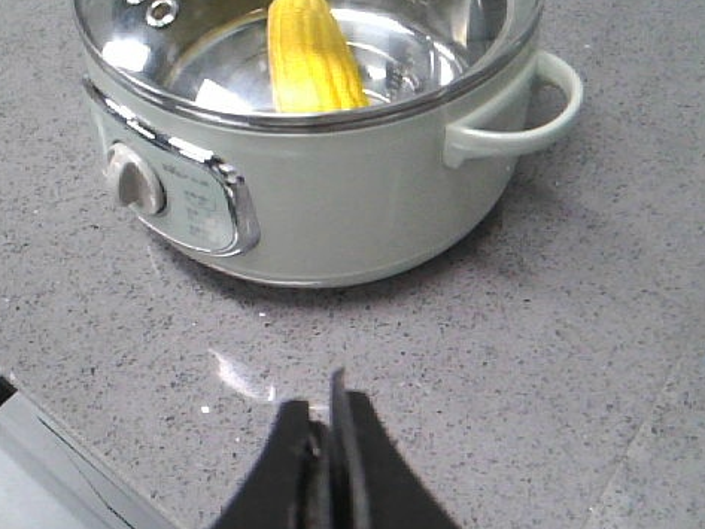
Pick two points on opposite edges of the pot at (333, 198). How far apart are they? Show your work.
Physical size ≈ 23.1 cm
Edge pixels: (90, 99), (580, 99)
Size in pixels = 580 − 90 = 490 px
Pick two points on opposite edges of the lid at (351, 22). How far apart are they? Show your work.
Physical size ≈ 22.0 cm
Edge pixels: (79, 22), (535, 22)
Size in pixels = 535 − 79 = 456 px
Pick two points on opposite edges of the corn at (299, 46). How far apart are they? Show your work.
Physical size ≈ 4.4 cm
Edge pixels: (269, 50), (344, 41)
Size in pixels = √((344 − 269)² + (50 − 41)²) = 76 px
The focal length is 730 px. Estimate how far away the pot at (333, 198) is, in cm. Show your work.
Depth = focal length × physical size / size in pixels = 730 × 23.1 / 490 = 34.4 cm
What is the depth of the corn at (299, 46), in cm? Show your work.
Depth = focal length × physical size / size in pixels = 730 × 4.4 / 76 = 42.3 cm
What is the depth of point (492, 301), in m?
0.41
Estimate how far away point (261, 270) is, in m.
0.38
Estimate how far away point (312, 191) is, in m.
0.33
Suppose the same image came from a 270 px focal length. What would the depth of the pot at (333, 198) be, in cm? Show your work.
Depth = focal length × physical size / size in pixels = 270 × 23.1 / 490 = 12.7 cm
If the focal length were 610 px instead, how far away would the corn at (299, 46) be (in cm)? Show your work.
Depth = focal length × physical size / size in pixels = 610 × 4.4 / 76 = 35.3 cm
